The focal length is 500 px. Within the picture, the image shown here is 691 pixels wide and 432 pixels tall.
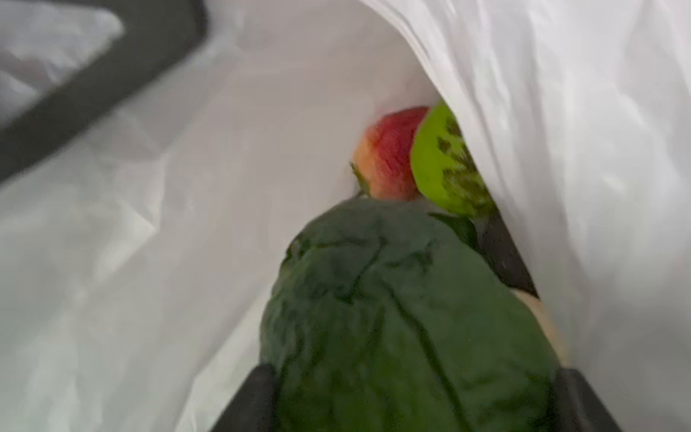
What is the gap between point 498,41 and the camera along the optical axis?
0.288 ft

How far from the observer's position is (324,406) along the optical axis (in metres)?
0.081

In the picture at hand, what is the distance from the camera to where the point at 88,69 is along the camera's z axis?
97 mm

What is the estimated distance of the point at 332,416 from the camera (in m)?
0.080

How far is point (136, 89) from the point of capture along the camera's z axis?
0.102 m

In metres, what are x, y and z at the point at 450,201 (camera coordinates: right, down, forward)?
(0.058, -0.008, 0.271)

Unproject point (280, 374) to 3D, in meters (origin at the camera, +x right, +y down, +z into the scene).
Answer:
(-0.009, 0.022, 0.087)

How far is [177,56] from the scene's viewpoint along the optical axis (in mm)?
96

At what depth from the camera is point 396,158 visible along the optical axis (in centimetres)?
30.7

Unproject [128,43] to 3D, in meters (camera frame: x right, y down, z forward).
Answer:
(-0.039, -0.030, 0.094)

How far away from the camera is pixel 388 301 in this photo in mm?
82

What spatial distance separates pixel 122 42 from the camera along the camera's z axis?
94 mm

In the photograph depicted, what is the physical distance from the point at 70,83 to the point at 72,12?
1.2 cm
